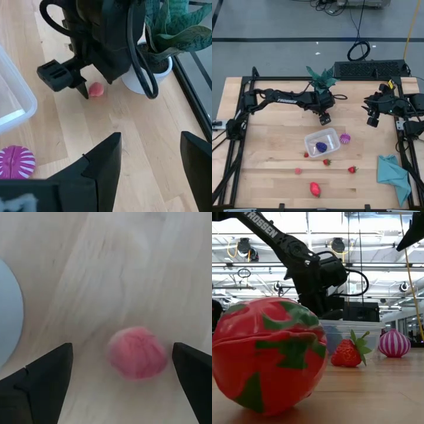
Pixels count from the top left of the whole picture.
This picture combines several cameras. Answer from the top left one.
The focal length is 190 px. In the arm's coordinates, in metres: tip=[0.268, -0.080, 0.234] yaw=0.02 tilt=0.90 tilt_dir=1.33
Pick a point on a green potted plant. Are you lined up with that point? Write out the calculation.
Green potted plant: at (172, 29)
Going straight down, the gripper lands at: (93, 186)
Error right in the picture ≈ 0.095 m
Error up in the picture ≈ 0.243 m
Picture right, in the arm's axes = (cos(yaw), sin(yaw)) = (cos(0.02), sin(0.02)) = (1.000, 0.020)
Picture up, in the arm's axes = (-sin(yaw), cos(yaw)) = (-0.020, 1.000)
Move = error right * picture right + error up * picture up = 0.095 * (1.000, 0.020) + 0.243 * (-0.020, 1.000) = (0.090, 0.245) m
Goal = tip + move = (0.268, -0.080) + (0.090, 0.245) = (0.358, 0.165) m
Distance to move = sqrt(0.090^2 + 0.245^2) = 0.261 m
Lined up (within 0.02 m)? 0.261 >= 0.02, so no
